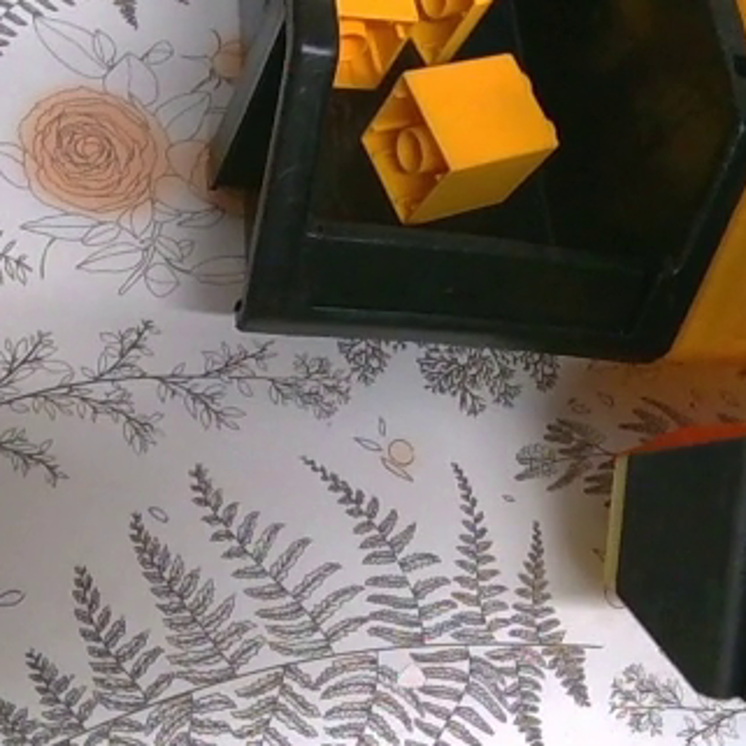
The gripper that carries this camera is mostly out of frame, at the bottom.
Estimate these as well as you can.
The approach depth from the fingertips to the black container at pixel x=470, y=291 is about 0.142 meters.
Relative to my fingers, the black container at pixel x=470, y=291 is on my right.
